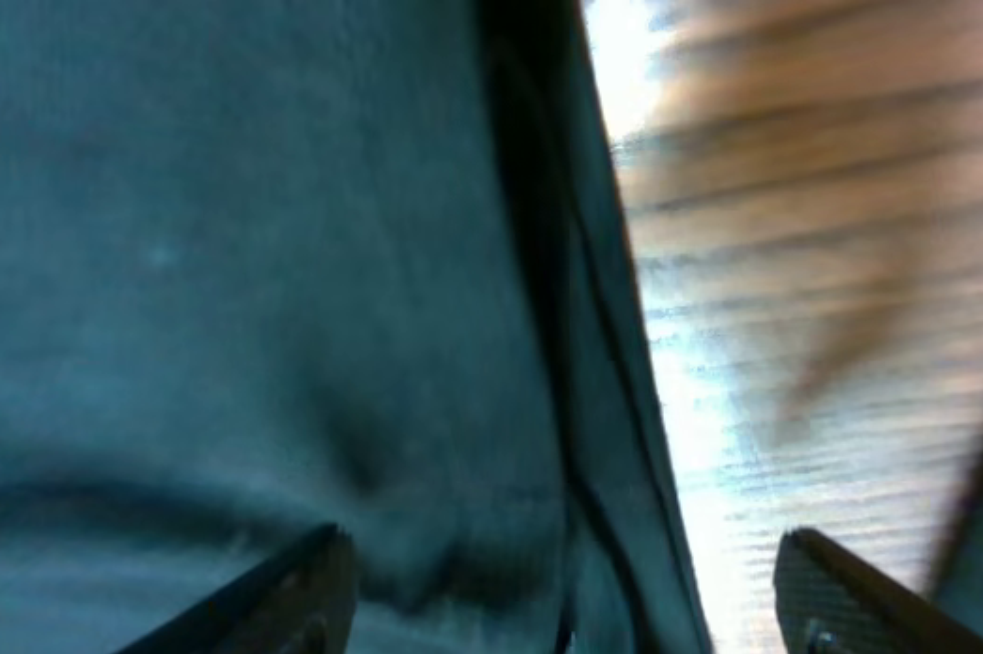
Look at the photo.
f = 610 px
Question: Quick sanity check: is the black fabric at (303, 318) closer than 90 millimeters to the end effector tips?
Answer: Yes

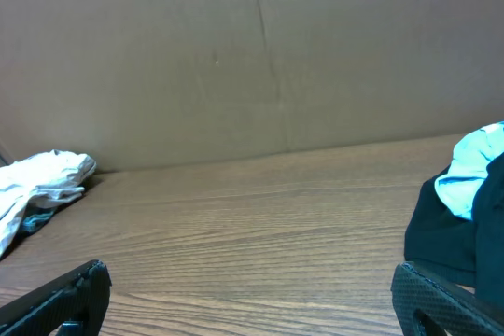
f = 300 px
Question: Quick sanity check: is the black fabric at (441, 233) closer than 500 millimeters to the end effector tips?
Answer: Yes

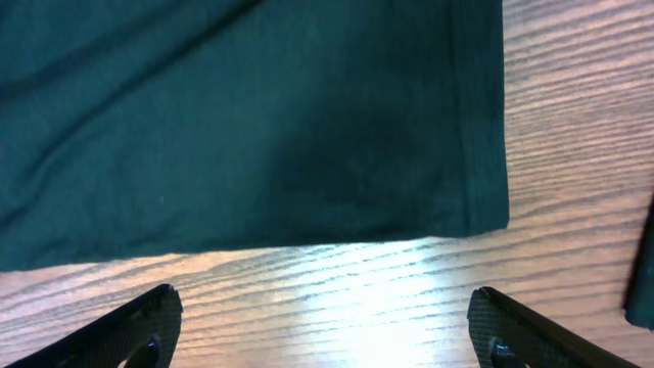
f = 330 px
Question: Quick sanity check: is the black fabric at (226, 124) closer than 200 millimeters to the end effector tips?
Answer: Yes

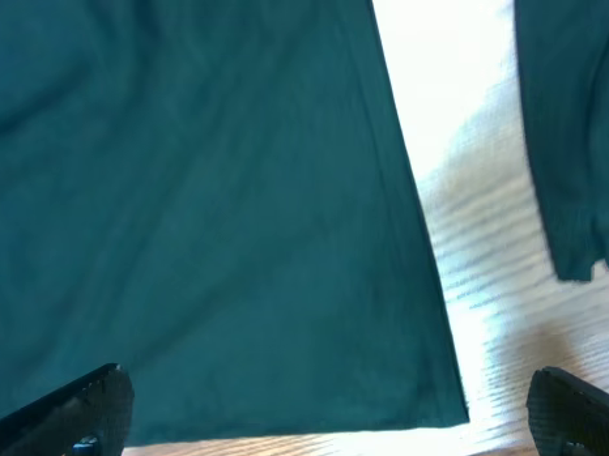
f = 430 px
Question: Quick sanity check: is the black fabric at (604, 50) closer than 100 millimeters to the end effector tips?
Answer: No

